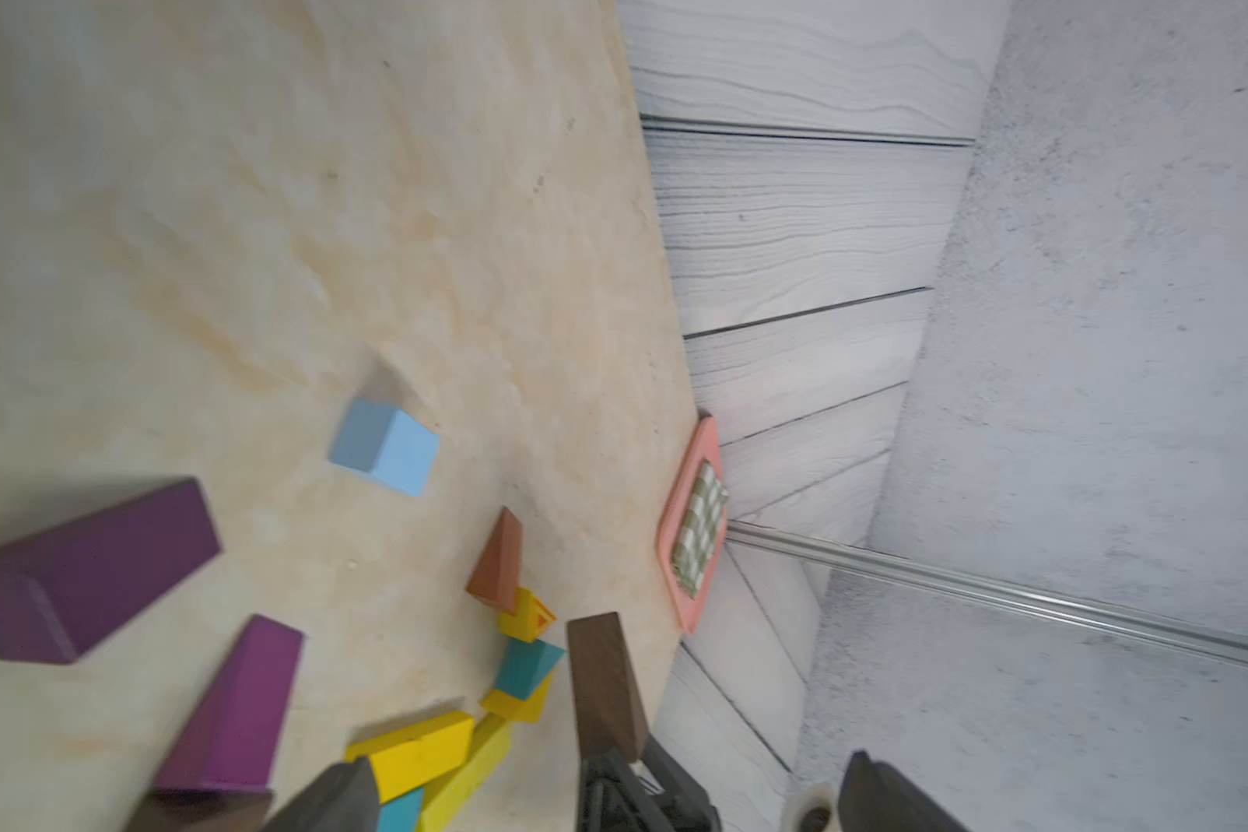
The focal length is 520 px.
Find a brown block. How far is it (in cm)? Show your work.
Location: (604, 688)
Opposite edges: (574, 693), (637, 685)
Size in pixels = √((637 - 574)² + (693 - 685)²) = 64 px
Physical size ≈ 2.9 cm
Distance = focal length · physical size / size in pixels = 520 · 2.9 / 64 = 23.6 cm
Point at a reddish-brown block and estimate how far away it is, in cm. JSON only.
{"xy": [496, 574], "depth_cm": 33.8}
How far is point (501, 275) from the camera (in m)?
0.319
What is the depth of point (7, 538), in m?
0.148
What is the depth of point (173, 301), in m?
0.173
